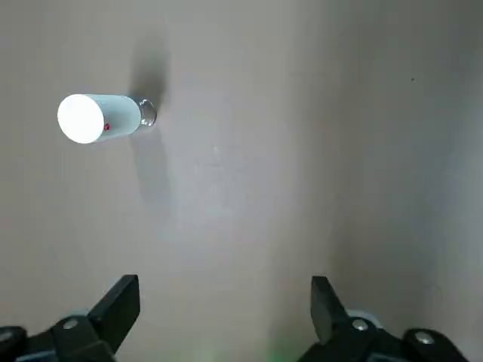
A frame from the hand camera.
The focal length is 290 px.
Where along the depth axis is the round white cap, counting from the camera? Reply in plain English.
Its depth is about 13.8 inches.
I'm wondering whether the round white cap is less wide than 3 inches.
Yep
